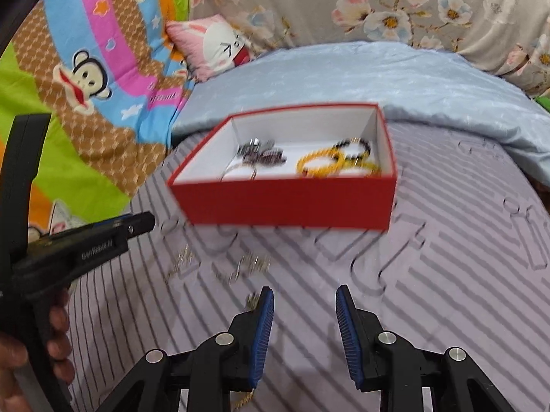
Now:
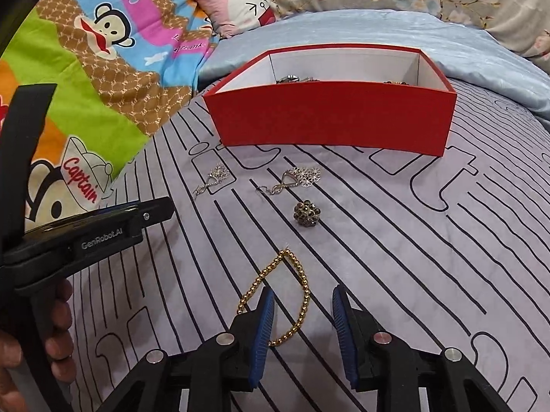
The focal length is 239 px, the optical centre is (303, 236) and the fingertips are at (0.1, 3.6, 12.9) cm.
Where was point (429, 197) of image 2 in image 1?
[368, 280]
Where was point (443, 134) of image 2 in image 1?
[386, 213]
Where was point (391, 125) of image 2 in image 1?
[334, 211]
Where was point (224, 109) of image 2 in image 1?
[186, 196]
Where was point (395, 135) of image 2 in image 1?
[341, 217]
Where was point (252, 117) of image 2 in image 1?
[212, 204]
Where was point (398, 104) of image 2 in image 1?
[343, 193]
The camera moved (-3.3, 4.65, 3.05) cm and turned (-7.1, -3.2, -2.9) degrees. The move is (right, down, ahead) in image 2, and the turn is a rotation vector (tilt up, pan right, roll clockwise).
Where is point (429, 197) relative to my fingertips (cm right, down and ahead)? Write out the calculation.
Match in image 1: (368, 280)
Lens distortion: too large to triangulate
Estimated depth ≈ 16.5 cm
Right of the camera ≈ 9.8 cm
Down from the camera ≈ -3.0 cm
Offset = (right, down, depth) - fingertips = (9.8, -3.0, 16.5) - (0.1, 3.6, 12.9) = (9.7, -6.6, 3.6) cm
Would the fingertips close on that exact spot? no
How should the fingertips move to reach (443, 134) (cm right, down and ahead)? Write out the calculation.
Match in image 1: (386, 213)
Lens distortion: too large to triangulate
Estimated depth ≈ 16.6 cm
Right of the camera ≈ 12.0 cm
Down from the camera ≈ -8.7 cm
Offset = (right, down, depth) - fingertips = (12.0, -8.7, 16.6) - (0.1, 3.6, 12.9) = (11.9, -12.3, 3.7) cm
Would the fingertips close on that exact spot? no
